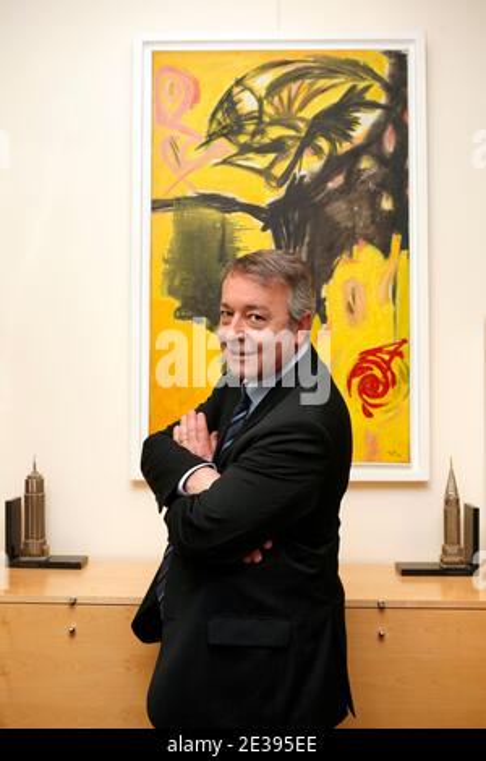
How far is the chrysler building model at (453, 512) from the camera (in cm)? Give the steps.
Endpoints: (451, 460), (451, 565)
True size ≈ 33.9 cm
Apparent size = 565 - 460 = 105 px
Focal length ≈ 950 px
Depth = focal length * true size / apparent size = 950 * 33.9 / 105 = 306.7 cm
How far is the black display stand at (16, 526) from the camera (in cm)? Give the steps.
Endpoints: (5, 501), (81, 569)
True size ≈ 33.2 cm
Apparent size = sqrt((81 - 5)^2 + (569 - 501)^2) = 102 px
Depth = focal length * true size / apparent size = 950 * 33.2 / 102 = 309.2 cm
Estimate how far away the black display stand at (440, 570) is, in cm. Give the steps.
Endpoints: (395, 569), (476, 569)
True size ≈ 25.3 cm
Apparent size = 476 - 395 = 81 px
Depth = focal length * true size / apparent size = 950 * 25.3 / 81 = 296.7 cm
